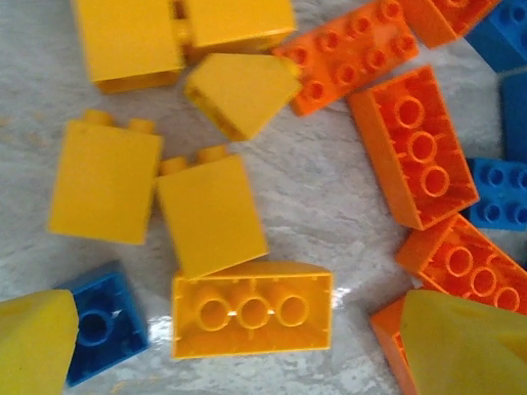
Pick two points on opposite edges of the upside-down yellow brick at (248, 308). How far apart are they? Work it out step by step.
Physical span ~ 6.3 cm
Opposite edges: (172, 313), (332, 303)
Apparent span = sqrt((332 - 172)**2 + (313 - 303)**2) = 160 px
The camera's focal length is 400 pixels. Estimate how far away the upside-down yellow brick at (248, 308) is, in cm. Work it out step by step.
Distance = focal length * physical span / apparent span = 400 * 6.3 / 160 = 15.8 cm
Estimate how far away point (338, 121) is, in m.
0.185
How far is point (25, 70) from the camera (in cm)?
15.8
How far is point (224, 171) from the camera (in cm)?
14.3
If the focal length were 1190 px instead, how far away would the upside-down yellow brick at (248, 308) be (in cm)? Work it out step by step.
Distance = focal length * physical span / apparent span = 1190 * 6.3 / 160 = 46.9 cm
